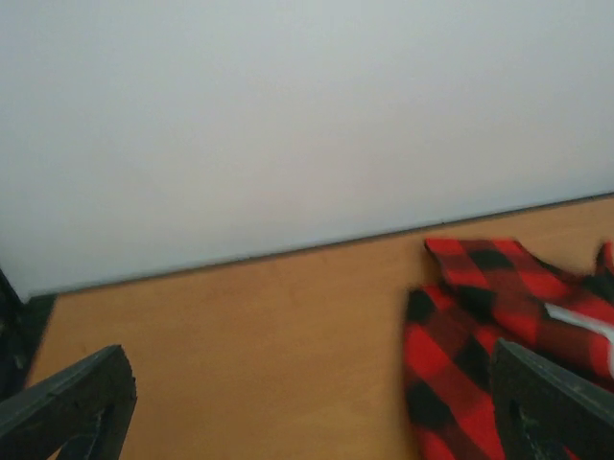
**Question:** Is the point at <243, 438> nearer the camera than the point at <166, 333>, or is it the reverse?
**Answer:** the point at <243, 438>

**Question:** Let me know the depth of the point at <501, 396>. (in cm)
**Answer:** Around 8.7 cm.

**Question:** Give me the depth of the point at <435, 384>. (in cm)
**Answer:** 29.8 cm.

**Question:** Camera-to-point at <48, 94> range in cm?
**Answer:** It's roughly 31.6 cm from the lens.

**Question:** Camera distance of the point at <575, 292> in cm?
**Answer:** That's 34.5 cm.

